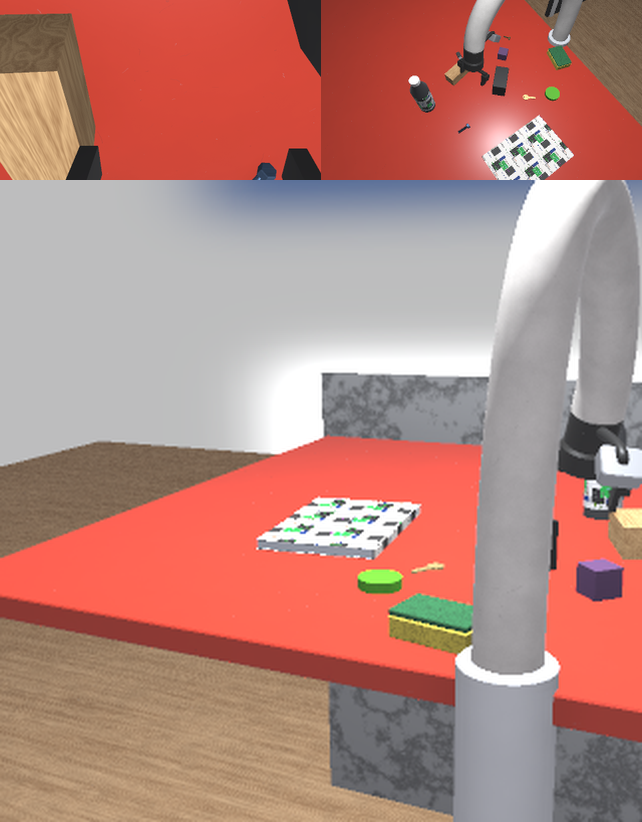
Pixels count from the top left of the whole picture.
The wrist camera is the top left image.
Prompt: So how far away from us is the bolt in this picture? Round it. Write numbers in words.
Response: twenty-seven centimetres

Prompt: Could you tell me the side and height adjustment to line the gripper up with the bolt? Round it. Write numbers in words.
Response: seven centimetres right, eleven centimetres down

